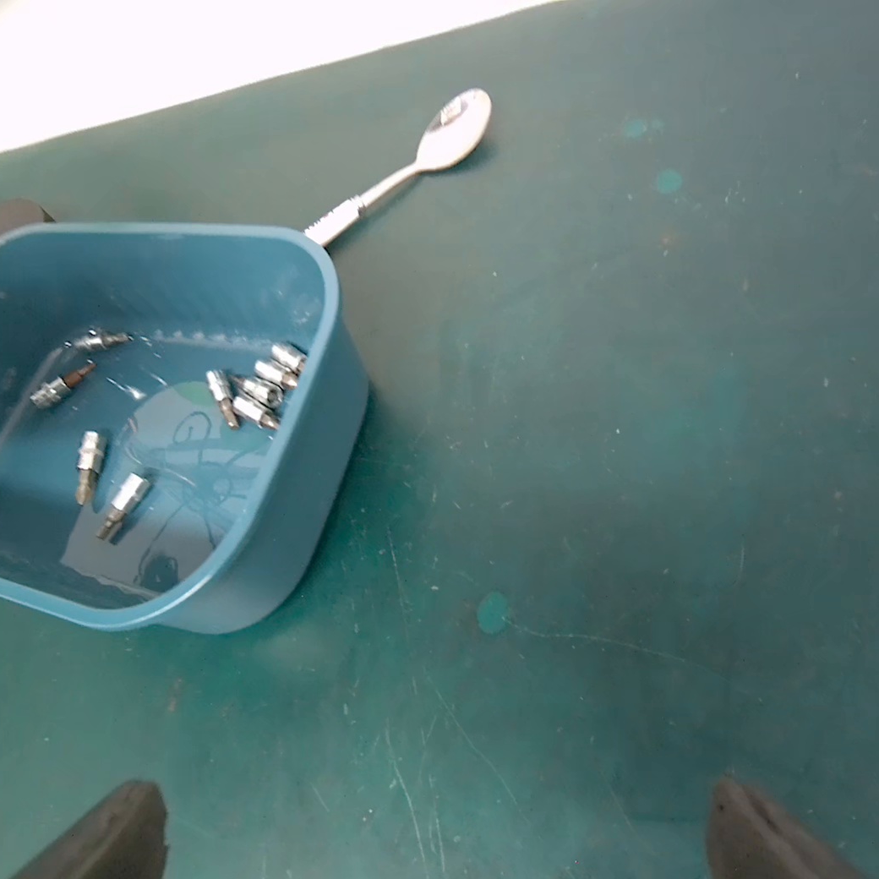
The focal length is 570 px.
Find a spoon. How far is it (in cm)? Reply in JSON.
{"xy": [455, 132], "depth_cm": 33.4}
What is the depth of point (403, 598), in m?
0.237
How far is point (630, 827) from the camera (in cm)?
18.5
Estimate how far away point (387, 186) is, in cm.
33.8
